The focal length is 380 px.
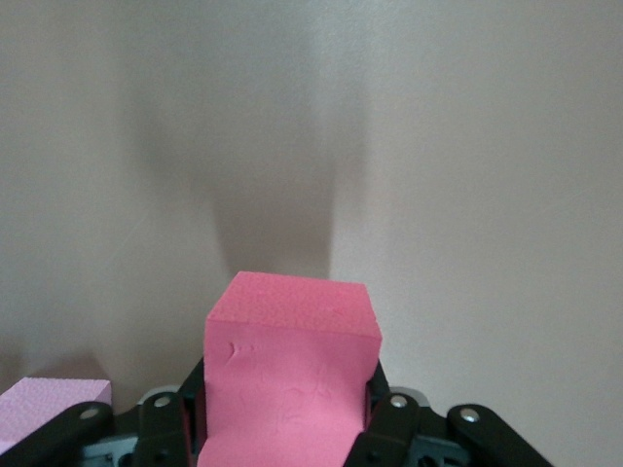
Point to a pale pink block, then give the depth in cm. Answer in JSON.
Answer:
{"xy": [49, 409], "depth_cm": 23.0}

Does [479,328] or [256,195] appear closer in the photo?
[256,195]

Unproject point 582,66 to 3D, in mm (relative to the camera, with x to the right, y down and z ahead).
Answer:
(164, -105, 228)

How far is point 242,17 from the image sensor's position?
0.22 metres

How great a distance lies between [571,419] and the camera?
10.83 inches

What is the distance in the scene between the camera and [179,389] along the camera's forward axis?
0.405 ft

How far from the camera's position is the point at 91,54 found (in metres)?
0.22

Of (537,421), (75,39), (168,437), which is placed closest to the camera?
(168,437)

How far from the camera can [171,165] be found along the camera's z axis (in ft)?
0.77

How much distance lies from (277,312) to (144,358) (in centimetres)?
17.5

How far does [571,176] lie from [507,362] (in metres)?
0.13

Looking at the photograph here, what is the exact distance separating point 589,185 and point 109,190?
307 mm

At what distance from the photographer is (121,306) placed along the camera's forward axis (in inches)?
9.85

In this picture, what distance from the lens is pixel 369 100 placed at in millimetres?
229

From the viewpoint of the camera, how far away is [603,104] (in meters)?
0.23

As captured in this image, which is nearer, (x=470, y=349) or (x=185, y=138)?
(x=185, y=138)

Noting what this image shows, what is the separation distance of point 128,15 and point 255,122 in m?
0.09

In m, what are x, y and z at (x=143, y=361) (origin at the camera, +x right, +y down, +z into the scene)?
(-0.118, 0.085, 0.258)
